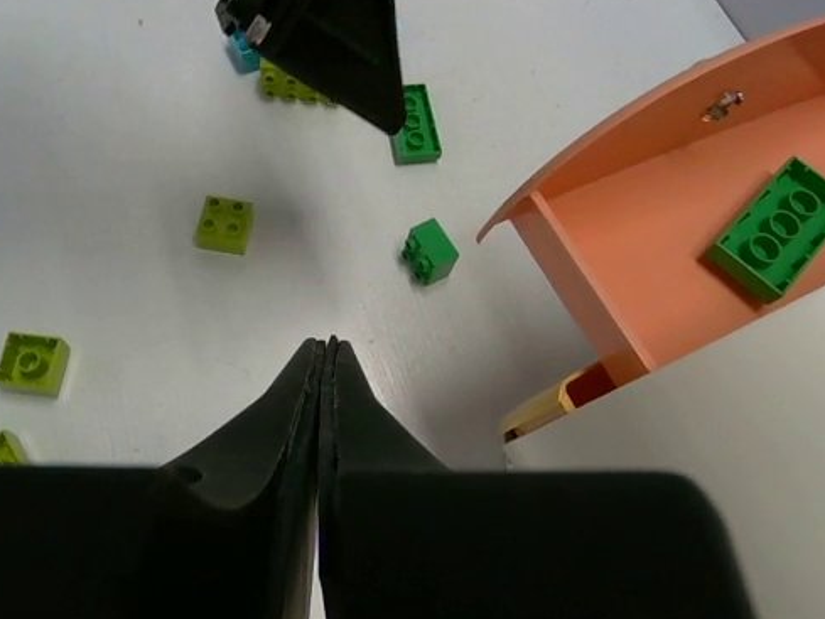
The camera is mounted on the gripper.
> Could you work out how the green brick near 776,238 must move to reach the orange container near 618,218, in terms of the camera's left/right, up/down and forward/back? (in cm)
left 6.2 centimetres, then up 0.9 centimetres, then forward 0.8 centimetres
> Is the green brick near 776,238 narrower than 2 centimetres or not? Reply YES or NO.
NO
